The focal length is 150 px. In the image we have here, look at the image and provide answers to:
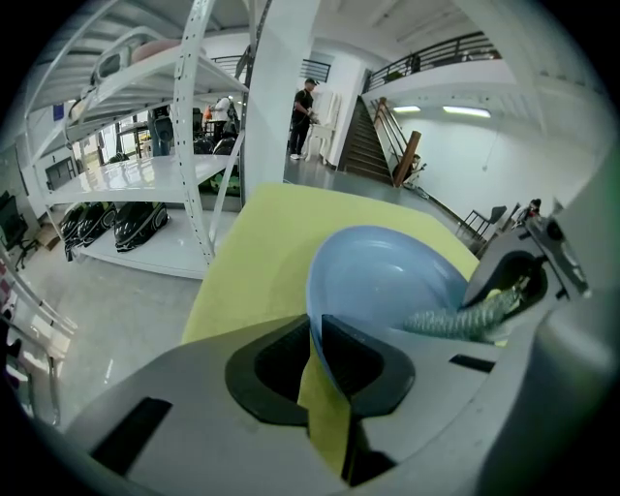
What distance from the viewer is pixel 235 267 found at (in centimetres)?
15.2

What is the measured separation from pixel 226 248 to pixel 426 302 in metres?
0.266

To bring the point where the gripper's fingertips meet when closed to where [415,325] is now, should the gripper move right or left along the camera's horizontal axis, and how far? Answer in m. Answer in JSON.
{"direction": "right", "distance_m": 0.102}

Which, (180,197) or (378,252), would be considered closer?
(378,252)

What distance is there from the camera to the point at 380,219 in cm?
32.4

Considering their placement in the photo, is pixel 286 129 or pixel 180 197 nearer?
pixel 180 197

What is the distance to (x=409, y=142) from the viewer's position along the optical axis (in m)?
2.303

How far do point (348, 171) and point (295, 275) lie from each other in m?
2.961

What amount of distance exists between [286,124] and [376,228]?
0.906 m

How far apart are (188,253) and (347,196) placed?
3.268 feet

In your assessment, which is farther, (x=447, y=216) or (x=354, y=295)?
(x=447, y=216)

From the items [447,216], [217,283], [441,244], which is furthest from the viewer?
[447,216]

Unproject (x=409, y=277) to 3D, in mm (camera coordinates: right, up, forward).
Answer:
(134, -45, 182)

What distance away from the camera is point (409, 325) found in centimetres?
13.1

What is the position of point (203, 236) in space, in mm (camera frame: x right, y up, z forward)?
(-424, 35, 485)

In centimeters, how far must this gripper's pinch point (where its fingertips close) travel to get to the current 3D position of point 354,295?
5.2

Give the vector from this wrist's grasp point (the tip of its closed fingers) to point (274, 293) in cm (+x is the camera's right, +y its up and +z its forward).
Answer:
(-4.8, 0.5, 3.2)

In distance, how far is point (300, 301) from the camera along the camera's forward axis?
0.142 m

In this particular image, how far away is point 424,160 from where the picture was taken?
115.68 inches

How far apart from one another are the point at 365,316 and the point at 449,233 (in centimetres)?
49.1

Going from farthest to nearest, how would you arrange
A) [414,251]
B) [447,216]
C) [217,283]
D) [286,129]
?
[447,216], [286,129], [414,251], [217,283]

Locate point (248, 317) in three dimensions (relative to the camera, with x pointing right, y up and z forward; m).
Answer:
(-0.059, -0.064, 0.117)

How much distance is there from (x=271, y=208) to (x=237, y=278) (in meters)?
0.155

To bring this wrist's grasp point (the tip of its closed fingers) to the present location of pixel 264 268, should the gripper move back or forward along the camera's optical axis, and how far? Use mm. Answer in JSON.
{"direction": "forward", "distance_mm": 51}

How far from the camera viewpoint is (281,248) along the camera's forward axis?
190mm

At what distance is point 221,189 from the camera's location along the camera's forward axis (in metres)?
0.610

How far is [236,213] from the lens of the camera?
102.5cm
